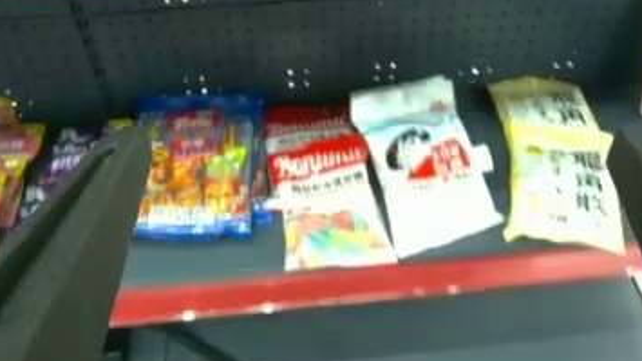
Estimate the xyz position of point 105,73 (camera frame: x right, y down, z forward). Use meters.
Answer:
(-0.288, -0.143, 0.798)

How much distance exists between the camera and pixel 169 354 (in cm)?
102.1

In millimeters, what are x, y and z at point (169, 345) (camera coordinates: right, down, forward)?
(-261, 285, 1030)

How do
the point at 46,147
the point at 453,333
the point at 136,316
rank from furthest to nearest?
the point at 453,333, the point at 46,147, the point at 136,316

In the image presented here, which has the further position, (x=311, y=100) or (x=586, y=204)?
(x=311, y=100)

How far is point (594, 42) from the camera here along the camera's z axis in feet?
2.721

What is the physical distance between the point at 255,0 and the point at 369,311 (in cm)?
58.5

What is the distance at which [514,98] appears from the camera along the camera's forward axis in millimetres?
829

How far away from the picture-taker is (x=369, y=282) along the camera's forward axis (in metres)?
0.677

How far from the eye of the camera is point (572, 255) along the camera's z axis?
673mm

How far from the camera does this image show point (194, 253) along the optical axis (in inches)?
26.69

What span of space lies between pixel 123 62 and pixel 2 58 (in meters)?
0.151

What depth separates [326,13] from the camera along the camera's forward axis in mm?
762

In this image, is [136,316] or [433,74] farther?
[433,74]

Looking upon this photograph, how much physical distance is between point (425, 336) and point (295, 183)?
0.479m

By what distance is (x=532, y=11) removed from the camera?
0.786 meters

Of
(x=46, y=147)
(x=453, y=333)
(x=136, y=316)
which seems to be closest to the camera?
(x=136, y=316)

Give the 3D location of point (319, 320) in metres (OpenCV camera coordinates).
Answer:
(-0.003, 0.249, 1.054)

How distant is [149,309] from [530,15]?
0.613 metres

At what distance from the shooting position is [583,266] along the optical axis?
2.238ft

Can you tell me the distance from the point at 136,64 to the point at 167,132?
0.106 meters

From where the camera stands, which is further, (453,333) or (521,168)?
(453,333)

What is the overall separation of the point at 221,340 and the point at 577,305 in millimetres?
641
